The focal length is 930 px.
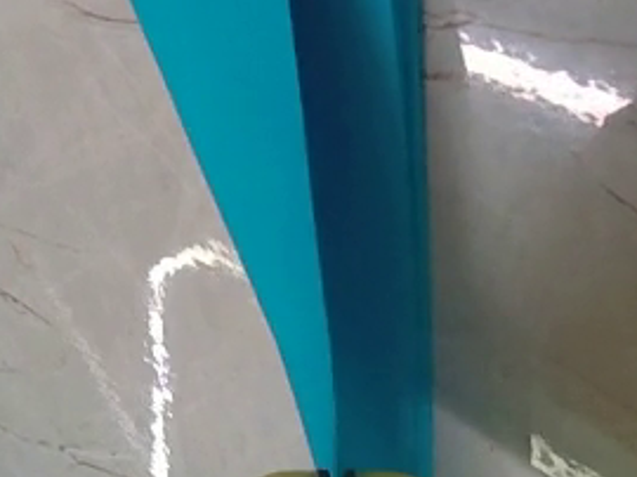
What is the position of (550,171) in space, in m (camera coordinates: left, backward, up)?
(-0.021, -0.083, 0.006)

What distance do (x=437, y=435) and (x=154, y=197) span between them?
0.161ft

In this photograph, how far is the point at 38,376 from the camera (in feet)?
0.574

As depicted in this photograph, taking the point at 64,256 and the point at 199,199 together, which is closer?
the point at 199,199

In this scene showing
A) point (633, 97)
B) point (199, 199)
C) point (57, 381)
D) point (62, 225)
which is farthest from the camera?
point (57, 381)

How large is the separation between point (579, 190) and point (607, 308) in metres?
0.012

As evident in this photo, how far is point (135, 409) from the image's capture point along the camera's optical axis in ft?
0.509

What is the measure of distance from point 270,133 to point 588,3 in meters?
0.038

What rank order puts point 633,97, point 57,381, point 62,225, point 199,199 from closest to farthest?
point 633,97, point 199,199, point 62,225, point 57,381

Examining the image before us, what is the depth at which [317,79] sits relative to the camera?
0.092 metres

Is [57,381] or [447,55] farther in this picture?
[57,381]

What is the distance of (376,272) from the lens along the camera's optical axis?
0.097 meters

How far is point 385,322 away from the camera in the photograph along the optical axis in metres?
0.099

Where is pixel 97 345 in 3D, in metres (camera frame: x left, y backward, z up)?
(0.036, -0.155, -0.018)

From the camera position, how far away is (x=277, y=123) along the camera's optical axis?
0.322 ft

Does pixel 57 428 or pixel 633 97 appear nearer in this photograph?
pixel 633 97

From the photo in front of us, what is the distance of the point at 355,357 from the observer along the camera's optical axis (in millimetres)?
102

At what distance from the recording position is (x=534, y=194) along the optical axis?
0.281ft

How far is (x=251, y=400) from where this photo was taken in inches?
5.16

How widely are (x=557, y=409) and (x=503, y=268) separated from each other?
16 mm

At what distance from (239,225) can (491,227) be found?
3.2 cm

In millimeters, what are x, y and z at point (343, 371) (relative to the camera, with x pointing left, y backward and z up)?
(-3, -104, -15)

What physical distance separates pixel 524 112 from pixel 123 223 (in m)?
0.070
